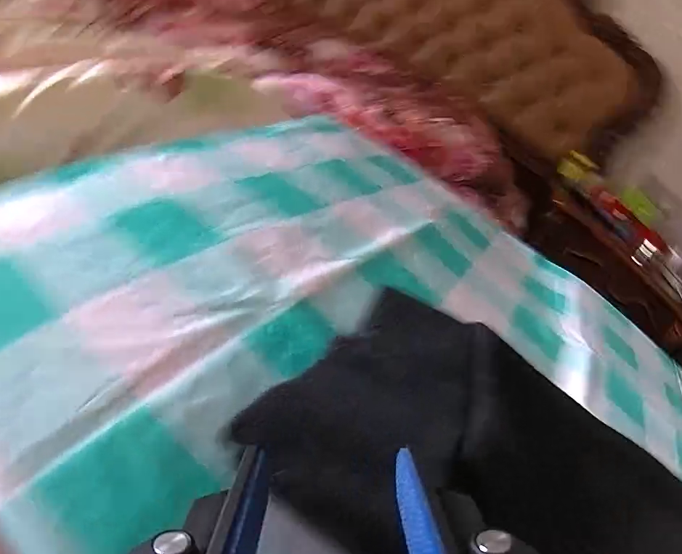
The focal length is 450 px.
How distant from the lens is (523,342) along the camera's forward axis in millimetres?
361

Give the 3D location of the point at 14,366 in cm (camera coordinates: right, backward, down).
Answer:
(-13.6, -14.9, 3.1)

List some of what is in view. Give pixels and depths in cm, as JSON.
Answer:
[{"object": "black pants", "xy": [408, 394], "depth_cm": 20.6}]

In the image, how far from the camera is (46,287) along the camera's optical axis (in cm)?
19.0

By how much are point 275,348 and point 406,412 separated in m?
0.073

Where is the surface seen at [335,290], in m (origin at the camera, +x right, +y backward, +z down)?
(-0.004, -0.286, 0.008)

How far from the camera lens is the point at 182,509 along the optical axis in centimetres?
14.0

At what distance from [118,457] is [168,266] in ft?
0.392

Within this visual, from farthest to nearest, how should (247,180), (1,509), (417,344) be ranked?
(247,180)
(417,344)
(1,509)

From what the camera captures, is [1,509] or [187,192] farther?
[187,192]

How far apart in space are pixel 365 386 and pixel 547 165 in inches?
51.78

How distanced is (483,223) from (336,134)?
0.220m

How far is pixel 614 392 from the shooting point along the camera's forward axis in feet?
1.186

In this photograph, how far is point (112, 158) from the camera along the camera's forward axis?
0.310 metres

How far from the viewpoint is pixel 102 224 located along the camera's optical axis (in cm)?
24.3

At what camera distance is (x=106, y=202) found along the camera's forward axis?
0.262 metres

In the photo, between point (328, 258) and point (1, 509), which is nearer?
point (1, 509)

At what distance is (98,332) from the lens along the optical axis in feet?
0.602
